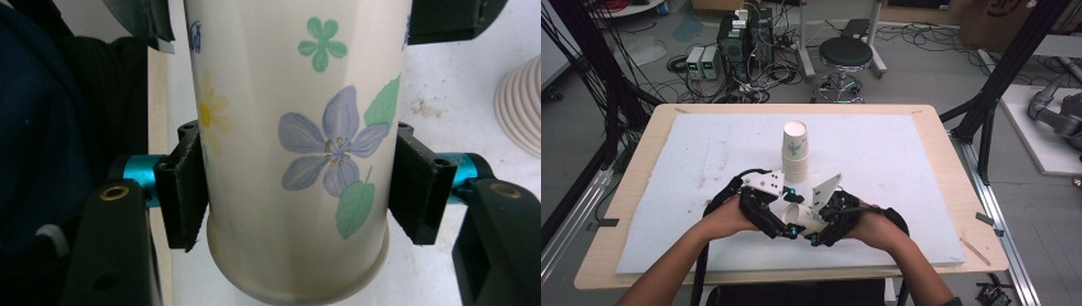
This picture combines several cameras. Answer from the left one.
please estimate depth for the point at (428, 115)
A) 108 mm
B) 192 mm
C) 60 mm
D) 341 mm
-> B
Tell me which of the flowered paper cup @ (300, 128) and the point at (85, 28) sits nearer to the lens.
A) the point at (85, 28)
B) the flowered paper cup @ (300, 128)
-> B
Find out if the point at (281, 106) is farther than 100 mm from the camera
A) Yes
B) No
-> B
